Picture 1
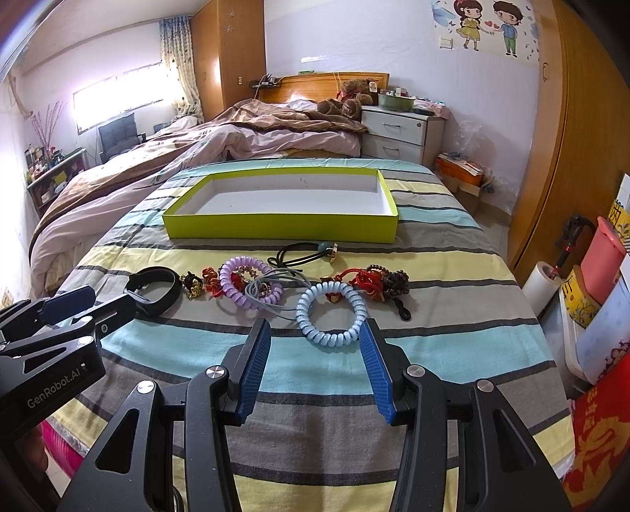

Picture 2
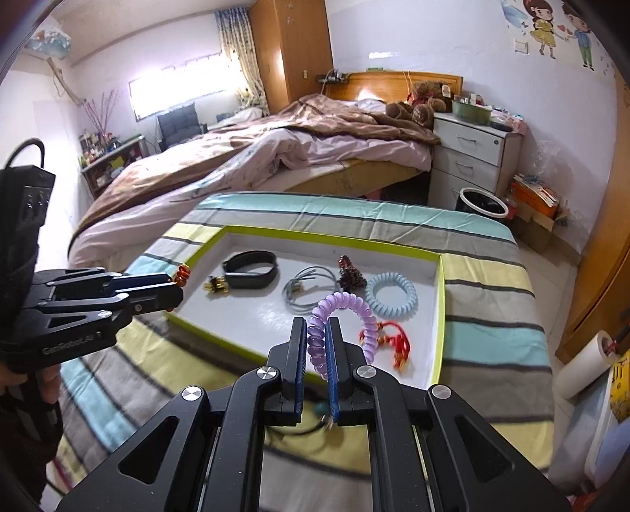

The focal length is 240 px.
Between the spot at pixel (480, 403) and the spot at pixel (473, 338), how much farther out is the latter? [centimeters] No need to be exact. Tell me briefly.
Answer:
5 centimetres.
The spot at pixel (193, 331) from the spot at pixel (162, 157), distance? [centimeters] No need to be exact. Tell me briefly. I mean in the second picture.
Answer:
Estimated: 173 centimetres.
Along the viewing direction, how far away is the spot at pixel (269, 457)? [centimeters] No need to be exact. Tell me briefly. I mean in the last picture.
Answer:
13 centimetres or so.
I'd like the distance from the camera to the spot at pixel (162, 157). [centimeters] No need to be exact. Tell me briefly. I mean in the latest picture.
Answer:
Looks like 138 centimetres.
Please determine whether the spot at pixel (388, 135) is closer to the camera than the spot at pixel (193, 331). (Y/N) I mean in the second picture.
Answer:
N
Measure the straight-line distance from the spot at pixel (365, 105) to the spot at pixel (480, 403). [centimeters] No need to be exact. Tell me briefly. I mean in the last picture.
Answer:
Around 188 centimetres, point to point.
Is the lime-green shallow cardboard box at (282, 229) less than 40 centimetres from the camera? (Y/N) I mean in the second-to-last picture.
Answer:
Y
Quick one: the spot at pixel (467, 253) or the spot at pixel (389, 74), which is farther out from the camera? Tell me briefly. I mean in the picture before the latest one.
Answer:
The spot at pixel (389, 74) is farther.
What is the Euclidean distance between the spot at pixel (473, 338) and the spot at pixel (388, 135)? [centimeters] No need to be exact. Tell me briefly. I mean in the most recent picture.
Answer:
Roughly 106 centimetres in a straight line.
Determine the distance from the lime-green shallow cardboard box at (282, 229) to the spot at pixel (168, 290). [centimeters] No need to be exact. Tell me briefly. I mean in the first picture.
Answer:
About 13 centimetres.
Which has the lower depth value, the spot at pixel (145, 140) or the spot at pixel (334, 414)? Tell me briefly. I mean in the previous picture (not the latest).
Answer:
The nearer one is the spot at pixel (334, 414).
